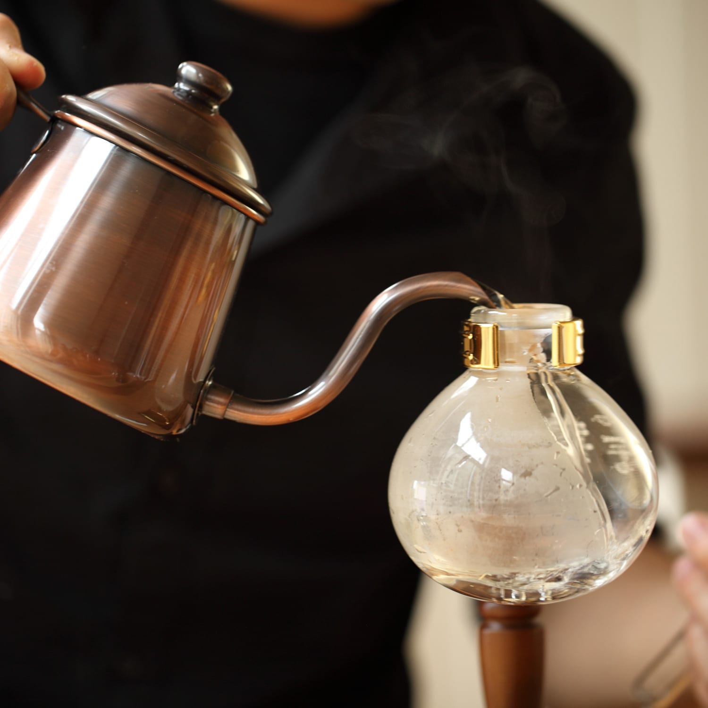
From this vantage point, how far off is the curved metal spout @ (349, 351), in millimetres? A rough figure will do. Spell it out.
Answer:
Four hundred thirty-six millimetres
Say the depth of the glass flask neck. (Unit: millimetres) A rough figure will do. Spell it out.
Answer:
Four hundred thirty-one millimetres
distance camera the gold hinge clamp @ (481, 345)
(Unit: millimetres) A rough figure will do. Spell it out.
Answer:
Four hundred thirty-three millimetres
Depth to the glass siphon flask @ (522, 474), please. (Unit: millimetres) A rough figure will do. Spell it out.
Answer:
Four hundred ten millimetres
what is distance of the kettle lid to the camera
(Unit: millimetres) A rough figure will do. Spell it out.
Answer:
Four hundred sixteen millimetres
